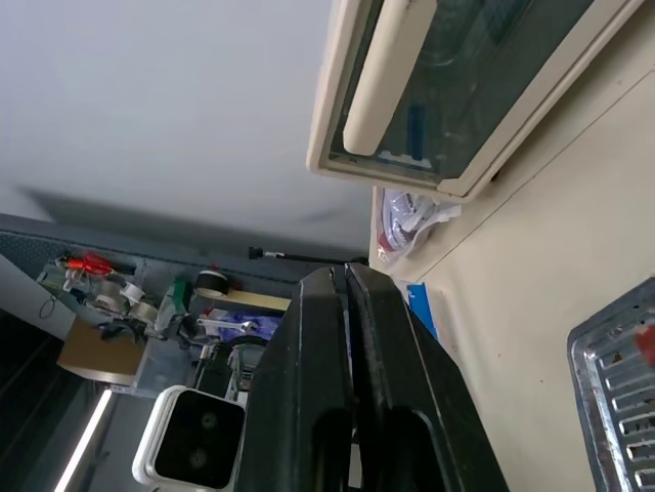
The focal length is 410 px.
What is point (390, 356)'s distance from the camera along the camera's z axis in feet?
0.210

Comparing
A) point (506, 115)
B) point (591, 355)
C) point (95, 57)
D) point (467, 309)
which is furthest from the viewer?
point (95, 57)

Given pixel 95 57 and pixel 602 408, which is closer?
pixel 602 408

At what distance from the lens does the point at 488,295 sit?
0.389 metres

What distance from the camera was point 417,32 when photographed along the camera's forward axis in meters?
0.227

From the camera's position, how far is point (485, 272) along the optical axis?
0.402m

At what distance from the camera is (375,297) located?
0.075 m

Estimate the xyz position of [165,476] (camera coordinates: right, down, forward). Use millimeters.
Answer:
(-74, 108, 190)

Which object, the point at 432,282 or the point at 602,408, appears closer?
the point at 602,408

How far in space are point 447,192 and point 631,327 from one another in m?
0.209

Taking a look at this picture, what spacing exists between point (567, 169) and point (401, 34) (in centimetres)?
17.7

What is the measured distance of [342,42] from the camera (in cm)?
27.2

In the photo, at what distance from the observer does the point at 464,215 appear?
0.472 m

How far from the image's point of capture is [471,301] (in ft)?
1.374

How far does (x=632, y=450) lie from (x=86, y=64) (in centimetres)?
102.7

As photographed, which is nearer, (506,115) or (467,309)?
(506,115)

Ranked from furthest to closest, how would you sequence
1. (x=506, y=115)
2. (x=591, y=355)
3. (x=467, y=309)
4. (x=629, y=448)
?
(x=467, y=309)
(x=506, y=115)
(x=591, y=355)
(x=629, y=448)

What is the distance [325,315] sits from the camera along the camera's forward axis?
7.1cm

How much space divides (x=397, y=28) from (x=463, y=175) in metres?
0.185

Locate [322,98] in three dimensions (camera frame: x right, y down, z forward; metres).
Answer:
(0.001, -0.117, 0.323)

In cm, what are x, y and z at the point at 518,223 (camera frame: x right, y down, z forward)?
(17.7, -2.0, 36.3)

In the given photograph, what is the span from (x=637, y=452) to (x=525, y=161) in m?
0.247

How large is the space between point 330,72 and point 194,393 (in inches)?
9.14
